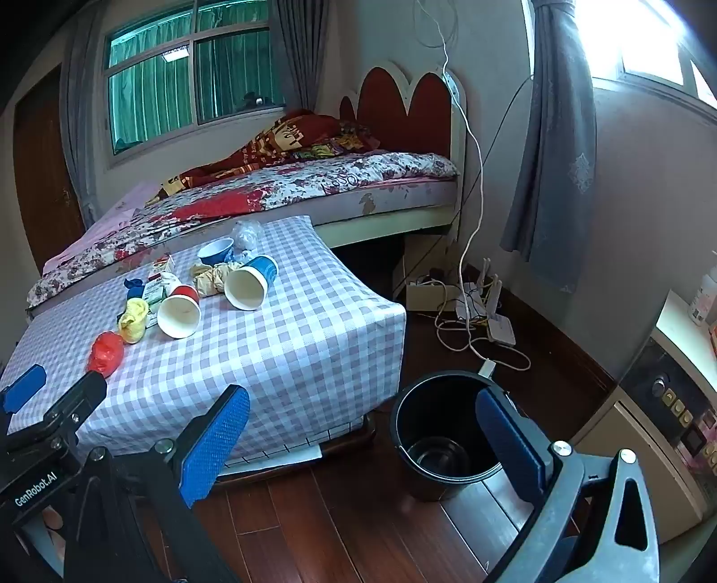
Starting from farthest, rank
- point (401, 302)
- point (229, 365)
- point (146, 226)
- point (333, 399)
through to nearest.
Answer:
point (401, 302) → point (146, 226) → point (333, 399) → point (229, 365)

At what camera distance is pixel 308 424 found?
44.8 cm

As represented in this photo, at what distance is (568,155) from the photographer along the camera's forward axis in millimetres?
460

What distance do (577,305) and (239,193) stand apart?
119.6 centimetres

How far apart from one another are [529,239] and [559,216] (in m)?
0.151

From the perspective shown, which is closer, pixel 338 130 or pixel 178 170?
pixel 338 130

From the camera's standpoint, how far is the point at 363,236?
1.002 meters

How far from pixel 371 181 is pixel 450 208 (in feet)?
1.311

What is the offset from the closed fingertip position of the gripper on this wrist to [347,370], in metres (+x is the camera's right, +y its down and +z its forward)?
(-0.022, 0.055, 0.276)

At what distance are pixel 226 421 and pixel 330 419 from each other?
1.335 ft

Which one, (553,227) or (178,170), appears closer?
(553,227)

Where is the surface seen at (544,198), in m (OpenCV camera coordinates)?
(0.499, -0.300, 0.582)

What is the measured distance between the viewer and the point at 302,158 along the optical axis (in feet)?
4.637

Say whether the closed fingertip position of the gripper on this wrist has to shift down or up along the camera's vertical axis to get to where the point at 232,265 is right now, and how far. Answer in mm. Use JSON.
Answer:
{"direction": "up", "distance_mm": 113}

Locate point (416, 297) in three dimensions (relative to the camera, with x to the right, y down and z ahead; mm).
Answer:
(210, -45, 1026)

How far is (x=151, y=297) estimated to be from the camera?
15.76 inches

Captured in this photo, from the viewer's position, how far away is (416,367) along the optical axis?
33.55 inches

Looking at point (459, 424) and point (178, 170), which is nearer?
point (459, 424)

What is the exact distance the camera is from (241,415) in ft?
0.340

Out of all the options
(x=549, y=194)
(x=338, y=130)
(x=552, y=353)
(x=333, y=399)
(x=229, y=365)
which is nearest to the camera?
(x=229, y=365)

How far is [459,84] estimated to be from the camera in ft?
2.611

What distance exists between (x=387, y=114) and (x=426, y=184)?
70.7cm

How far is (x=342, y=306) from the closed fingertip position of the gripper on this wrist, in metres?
0.267

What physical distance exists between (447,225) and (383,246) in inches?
12.17

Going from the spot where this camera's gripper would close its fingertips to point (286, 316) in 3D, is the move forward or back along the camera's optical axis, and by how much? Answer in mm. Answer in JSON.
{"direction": "forward", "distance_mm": 255}

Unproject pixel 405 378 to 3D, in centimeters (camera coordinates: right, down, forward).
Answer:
(13.7, 21.4, 82.3)

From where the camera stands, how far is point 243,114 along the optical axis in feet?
5.350
